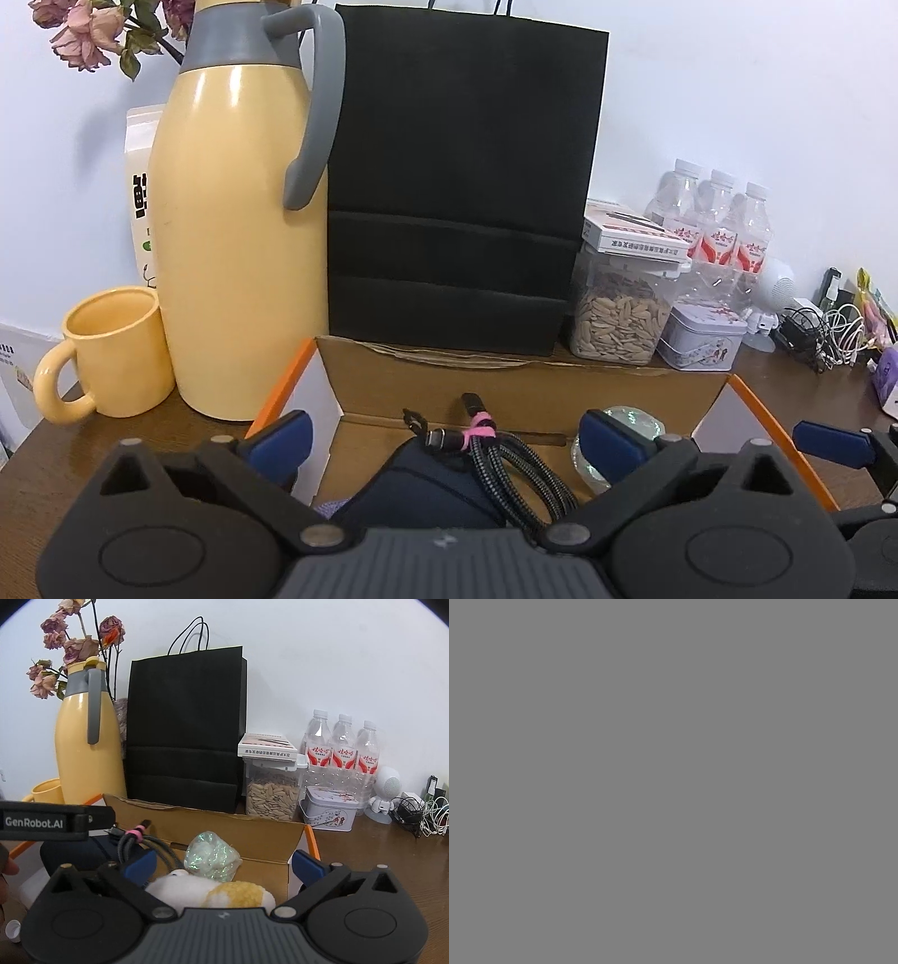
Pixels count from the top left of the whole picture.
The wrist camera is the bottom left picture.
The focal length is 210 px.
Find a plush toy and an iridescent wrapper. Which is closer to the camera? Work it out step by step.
Plush toy: at (213, 892), depth: about 15.8 cm
Iridescent wrapper: at (212, 856), depth: about 22.0 cm
Depths: 15.8 < 22.0
Answer: plush toy
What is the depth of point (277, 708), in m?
0.434
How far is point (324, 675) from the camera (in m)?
0.377
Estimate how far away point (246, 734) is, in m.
0.444
